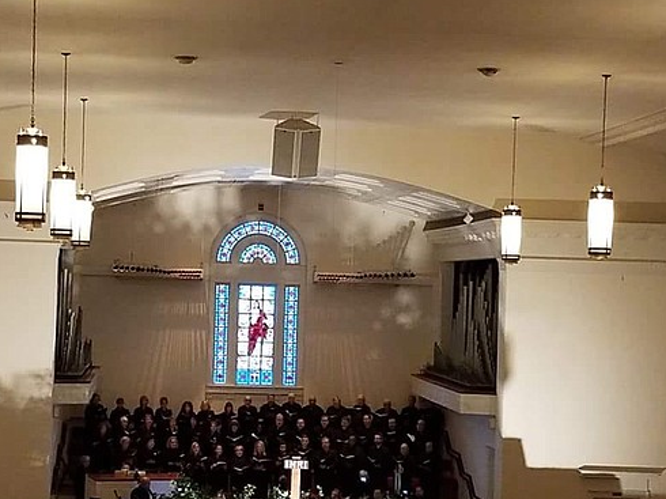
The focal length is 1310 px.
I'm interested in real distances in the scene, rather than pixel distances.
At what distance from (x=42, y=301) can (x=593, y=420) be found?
337 inches

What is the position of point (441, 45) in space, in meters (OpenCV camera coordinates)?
(1.03, -1.94, 12.49)

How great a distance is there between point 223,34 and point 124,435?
12468 millimetres

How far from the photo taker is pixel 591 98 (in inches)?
616

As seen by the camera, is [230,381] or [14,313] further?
[230,381]

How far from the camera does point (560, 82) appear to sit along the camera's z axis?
14559 mm

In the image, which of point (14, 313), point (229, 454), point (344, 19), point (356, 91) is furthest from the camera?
point (229, 454)

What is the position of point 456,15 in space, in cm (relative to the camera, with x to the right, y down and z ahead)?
(103, -195, 1100)

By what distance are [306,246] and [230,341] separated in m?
2.52

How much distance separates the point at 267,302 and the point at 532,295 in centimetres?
815

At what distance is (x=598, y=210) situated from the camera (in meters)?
13.9

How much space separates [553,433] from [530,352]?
50.4 inches

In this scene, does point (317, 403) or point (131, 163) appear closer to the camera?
point (131, 163)

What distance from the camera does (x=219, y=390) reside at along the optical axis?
2673 cm

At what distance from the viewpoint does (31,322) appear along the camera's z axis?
758 inches

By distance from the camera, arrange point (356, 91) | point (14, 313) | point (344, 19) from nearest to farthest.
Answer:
point (344, 19) → point (356, 91) → point (14, 313)

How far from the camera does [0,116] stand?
62.2ft

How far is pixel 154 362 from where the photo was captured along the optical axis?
26.5 metres

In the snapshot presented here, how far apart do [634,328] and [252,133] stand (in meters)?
6.61

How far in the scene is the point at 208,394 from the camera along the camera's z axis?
26.7 meters

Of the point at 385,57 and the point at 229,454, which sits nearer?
the point at 385,57

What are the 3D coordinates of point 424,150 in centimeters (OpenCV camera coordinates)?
(140, -151, 2006)

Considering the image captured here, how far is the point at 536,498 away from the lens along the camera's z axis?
787 inches
